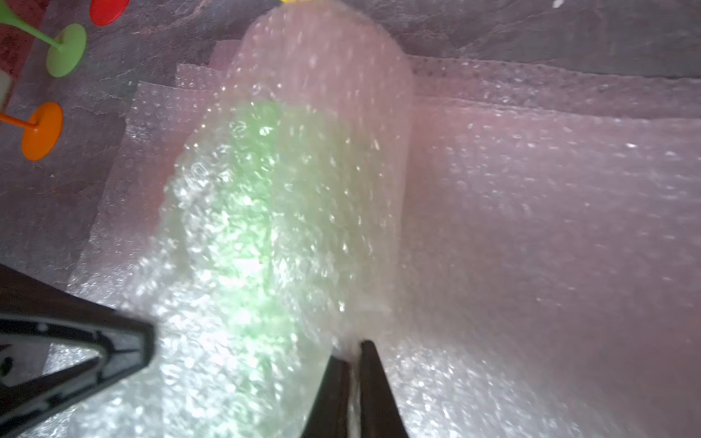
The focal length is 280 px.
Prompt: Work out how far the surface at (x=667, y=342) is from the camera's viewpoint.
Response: 13.4 cm

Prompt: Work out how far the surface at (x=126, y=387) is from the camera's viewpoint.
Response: 11.1 cm

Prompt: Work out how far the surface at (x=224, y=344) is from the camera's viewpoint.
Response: 10.8 cm

